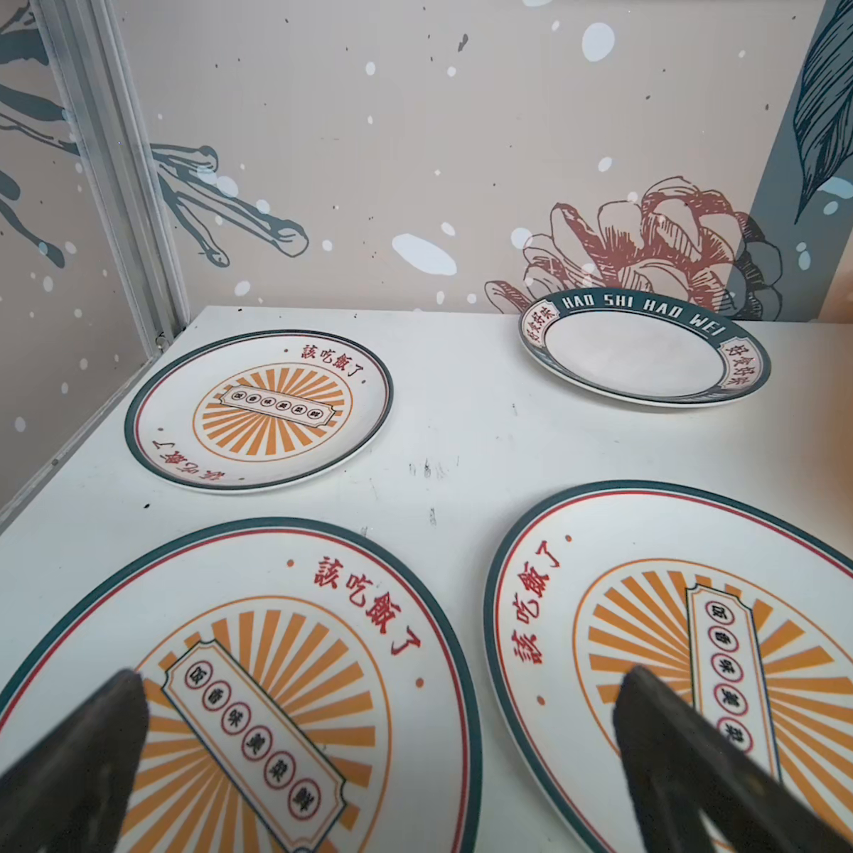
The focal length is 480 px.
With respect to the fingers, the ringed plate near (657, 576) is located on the right.
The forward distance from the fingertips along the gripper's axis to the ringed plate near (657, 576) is 11.1cm.
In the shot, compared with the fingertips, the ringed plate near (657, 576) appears higher.
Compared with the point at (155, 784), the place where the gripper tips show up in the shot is higher.
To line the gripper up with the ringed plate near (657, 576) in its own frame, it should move 13.7cm to the right and 8.0cm down.
